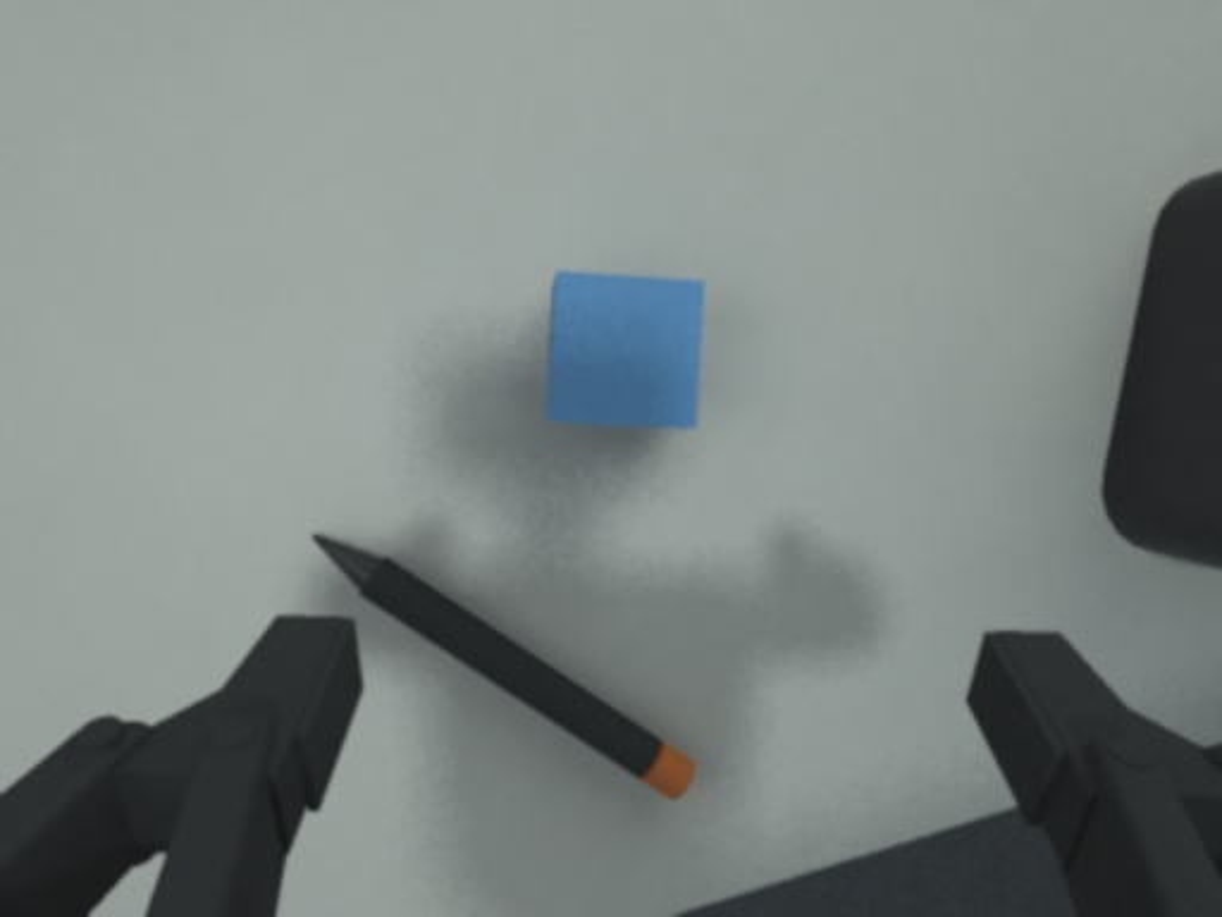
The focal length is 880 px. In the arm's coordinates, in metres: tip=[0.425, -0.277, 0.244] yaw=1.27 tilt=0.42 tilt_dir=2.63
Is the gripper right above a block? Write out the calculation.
Block: at (624, 349)
Spot straight below the gripper: (590, 519)
Gap right in the picture ~ 0.004 m
Gap up in the picture ~ 0.051 m
Picture right, in the arm's axes = (cos(yaw), sin(yaw)) = (cos(1.27), sin(1.27)) = (0.296, 0.955)
Picture up, in the arm's axes = (-sin(yaw), cos(yaw)) = (-0.955, 0.296)
Move = gap right * picture right + gap up * picture up = 0.004 * (0.296, 0.955) + 0.051 * (-0.955, 0.296) = (-0.048, 0.019) m
Goal = tip + move = (0.425, -0.277) + (-0.048, 0.019) = (0.377, -0.258) m
Length of the move = sqrt((-0.048)**2 + 0.019**2) = 0.052 m
Lined up (within 0.02 m)? 0.052 >= 0.02, so no
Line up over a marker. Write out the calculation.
Marker: at (511, 667)
Spot straight below the gripper: (590, 519)
Gap right in the picture ~ -0.024 m
Gap up in the picture ~ -0.042 m
Picture right, in the arm's axes = (cos(yaw), sin(yaw)) = (cos(1.27), sin(1.27)) = (0.296, 0.955)
Picture up, in the arm's axes = (-sin(yaw), cos(yaw)) = (-0.955, 0.296)
Move = gap right * picture right + gap up * picture up = -0.024 * (0.296, 0.955) + (-0.042) * (-0.955, 0.296) = (0.033, -0.035) m
Goal = tip + move = (0.425, -0.277) + (0.033, -0.035) = (0.458, -0.312) m
Length of the move = sqrt(0.033**2 + (-0.035)**2) = 0.048 m
Lined up before the move (within 0.02 m)? 0.048 >= 0.02, so no
